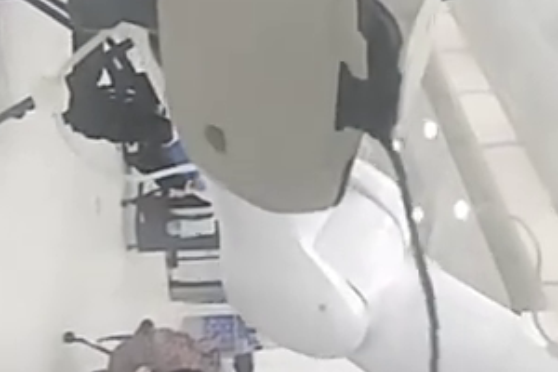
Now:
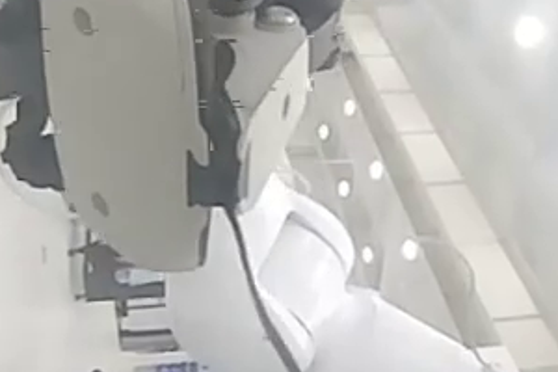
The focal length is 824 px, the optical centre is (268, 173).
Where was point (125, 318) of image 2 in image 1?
[176, 269]
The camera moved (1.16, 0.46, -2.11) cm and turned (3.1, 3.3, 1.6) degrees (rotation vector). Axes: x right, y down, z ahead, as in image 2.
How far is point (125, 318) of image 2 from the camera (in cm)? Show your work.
Same point in image 1: (176, 269)
Lens distortion: small
Corrected for the turn = (176, 269) rotated by (-3.1, -3.3, -1.6) degrees = (130, 319)
Shift in x = 130 − 125 = 5 px, too small to triangulate
Depth by eye ≈ 514.5 cm
